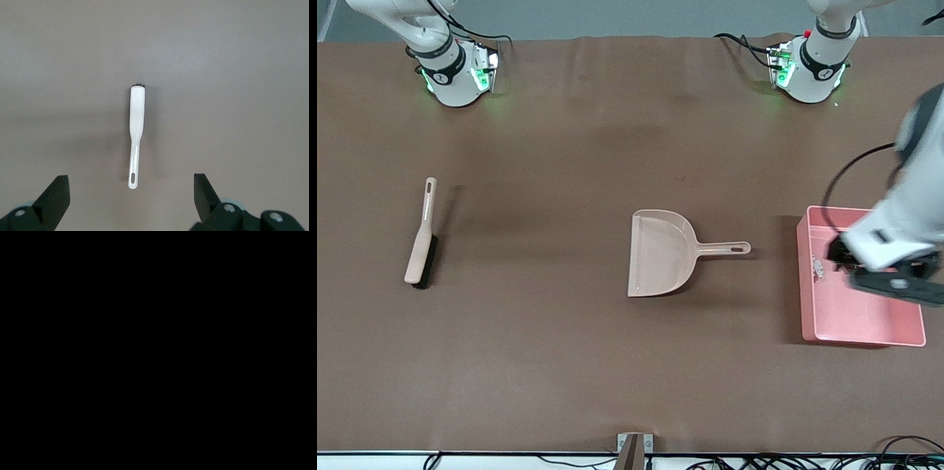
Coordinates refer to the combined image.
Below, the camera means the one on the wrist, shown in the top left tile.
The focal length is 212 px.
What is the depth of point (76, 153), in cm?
64.1
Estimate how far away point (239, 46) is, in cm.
60.2
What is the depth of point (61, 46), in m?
0.61
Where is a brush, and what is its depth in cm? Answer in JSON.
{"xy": [135, 133], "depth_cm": 57.5}
